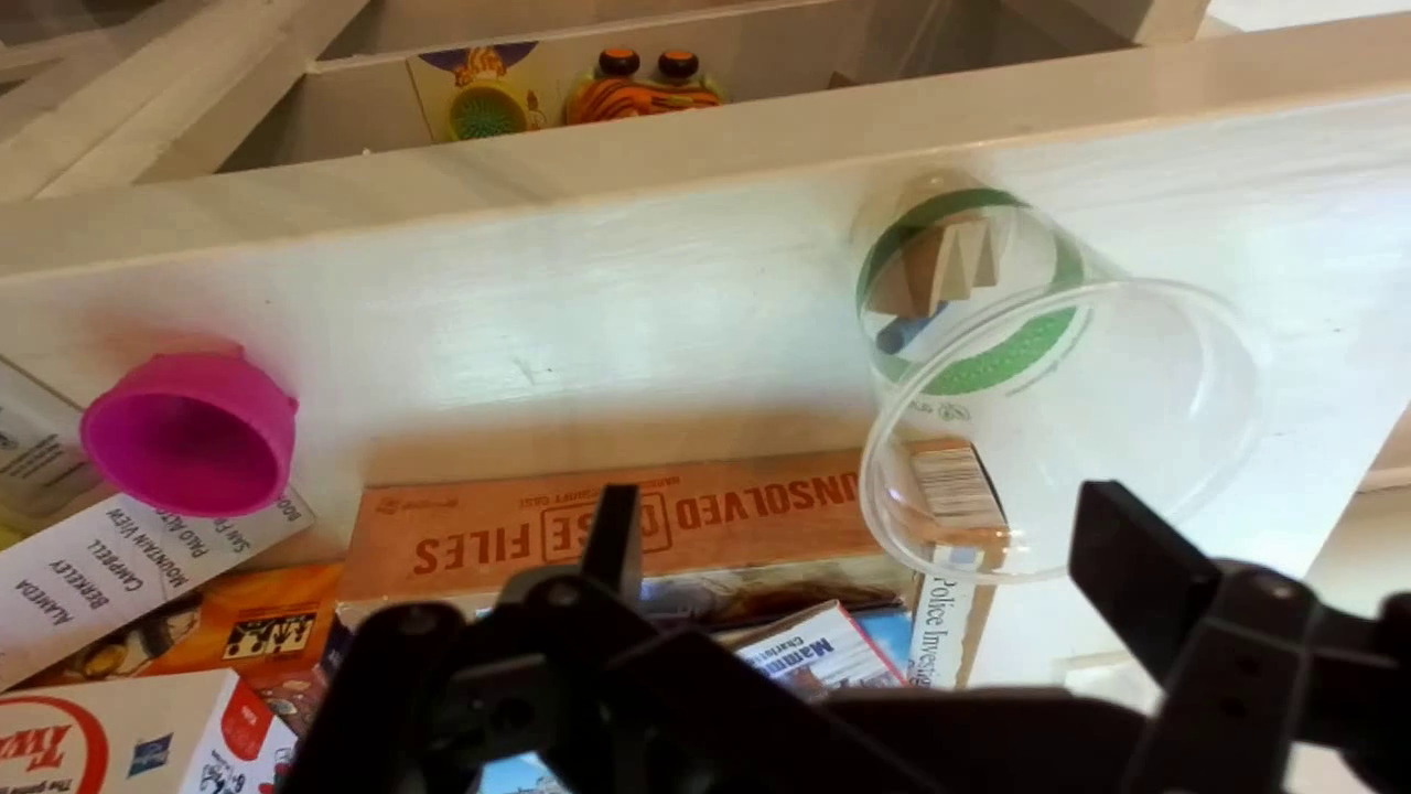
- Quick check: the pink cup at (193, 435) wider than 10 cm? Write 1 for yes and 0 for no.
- 0
